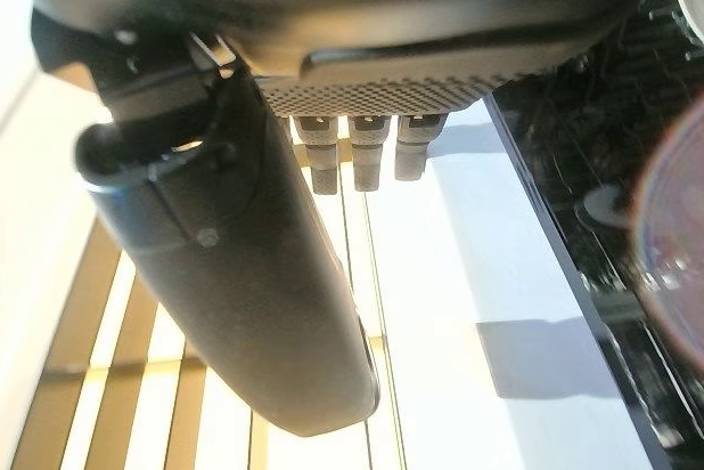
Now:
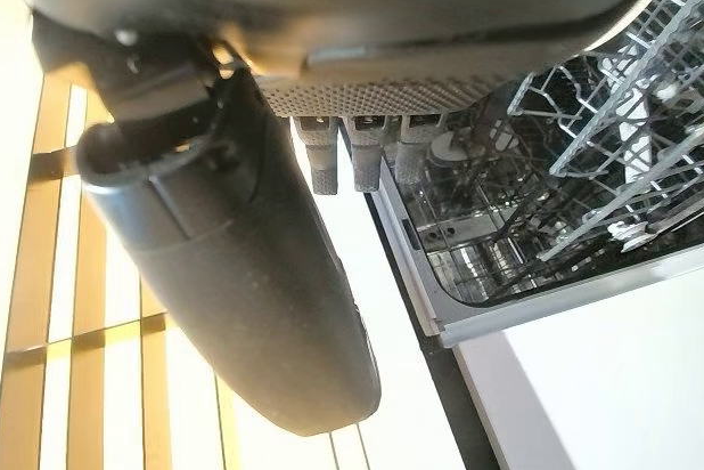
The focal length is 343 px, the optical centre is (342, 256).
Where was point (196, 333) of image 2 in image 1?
on the gripper
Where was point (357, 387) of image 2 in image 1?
on the gripper
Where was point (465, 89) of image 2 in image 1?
on the gripper
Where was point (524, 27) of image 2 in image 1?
on the gripper
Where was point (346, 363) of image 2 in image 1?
on the gripper
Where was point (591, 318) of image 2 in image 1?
out of view
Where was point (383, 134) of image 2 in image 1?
moved
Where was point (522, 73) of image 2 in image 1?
on the gripper
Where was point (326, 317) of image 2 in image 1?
on the gripper
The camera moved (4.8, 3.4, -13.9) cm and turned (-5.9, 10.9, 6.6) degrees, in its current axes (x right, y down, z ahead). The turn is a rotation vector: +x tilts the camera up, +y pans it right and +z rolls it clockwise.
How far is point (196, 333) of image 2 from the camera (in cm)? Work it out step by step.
Same point in image 1: it moves with the camera, so can't triangulate
Depth by eye ≈ 6.4 cm
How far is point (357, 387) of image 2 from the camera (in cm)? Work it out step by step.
Same point in image 1: it moves with the camera, so can't triangulate
Depth by eye ≈ 8.6 cm
